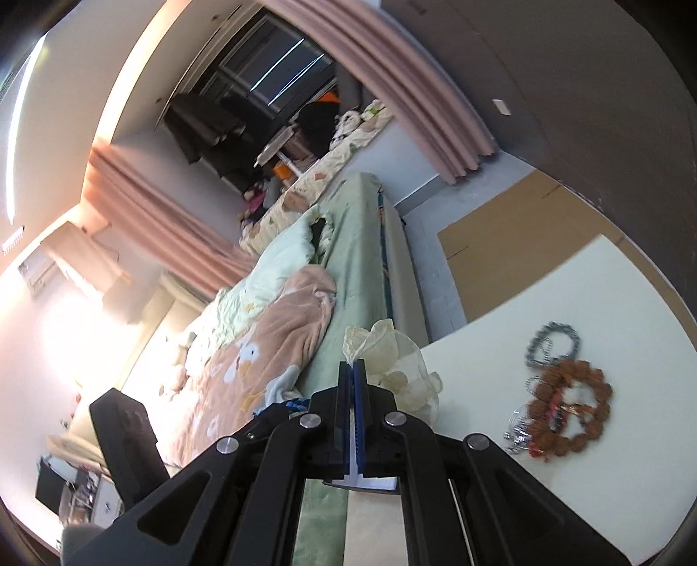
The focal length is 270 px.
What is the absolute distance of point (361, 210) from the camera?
1038mm

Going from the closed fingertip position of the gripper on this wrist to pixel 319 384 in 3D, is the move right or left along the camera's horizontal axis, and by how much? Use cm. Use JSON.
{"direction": "left", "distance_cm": 5.8}

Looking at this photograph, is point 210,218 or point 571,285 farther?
point 210,218

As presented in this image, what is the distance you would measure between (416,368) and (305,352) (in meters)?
0.47

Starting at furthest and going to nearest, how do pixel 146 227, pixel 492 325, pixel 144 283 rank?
1. pixel 144 283
2. pixel 146 227
3. pixel 492 325

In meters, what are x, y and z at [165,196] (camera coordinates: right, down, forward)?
(-1.477, -0.824, 1.678)

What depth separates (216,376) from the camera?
2.692ft

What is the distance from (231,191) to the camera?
2433mm

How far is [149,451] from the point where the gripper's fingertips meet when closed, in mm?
178

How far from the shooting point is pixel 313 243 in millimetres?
995

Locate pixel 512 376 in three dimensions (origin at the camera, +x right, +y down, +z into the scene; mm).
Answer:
(184, 87, 249)

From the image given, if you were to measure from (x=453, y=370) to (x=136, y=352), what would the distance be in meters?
2.41

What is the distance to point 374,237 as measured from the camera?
958mm

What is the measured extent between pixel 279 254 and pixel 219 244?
1285mm

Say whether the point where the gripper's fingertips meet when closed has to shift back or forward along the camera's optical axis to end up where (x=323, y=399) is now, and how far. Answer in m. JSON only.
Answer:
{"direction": "back", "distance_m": 0.034}

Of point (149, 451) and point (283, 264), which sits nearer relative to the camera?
point (149, 451)

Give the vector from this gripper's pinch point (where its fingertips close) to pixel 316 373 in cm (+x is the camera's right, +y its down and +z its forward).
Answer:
(-6.7, 12.0, 41.3)

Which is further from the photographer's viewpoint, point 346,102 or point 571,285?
point 346,102

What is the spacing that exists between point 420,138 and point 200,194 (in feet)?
6.32

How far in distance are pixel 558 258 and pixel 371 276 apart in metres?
0.67

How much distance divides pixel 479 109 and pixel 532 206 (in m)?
0.73

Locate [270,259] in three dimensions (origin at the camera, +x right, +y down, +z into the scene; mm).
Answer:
(-309, -157, 1033)

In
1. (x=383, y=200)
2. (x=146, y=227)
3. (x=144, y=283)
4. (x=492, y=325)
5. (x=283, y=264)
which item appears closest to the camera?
(x=492, y=325)

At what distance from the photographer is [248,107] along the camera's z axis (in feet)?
7.00

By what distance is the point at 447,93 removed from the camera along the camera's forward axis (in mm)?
1101

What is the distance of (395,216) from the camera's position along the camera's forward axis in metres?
1.49

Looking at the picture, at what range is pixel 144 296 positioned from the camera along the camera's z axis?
1.98 meters
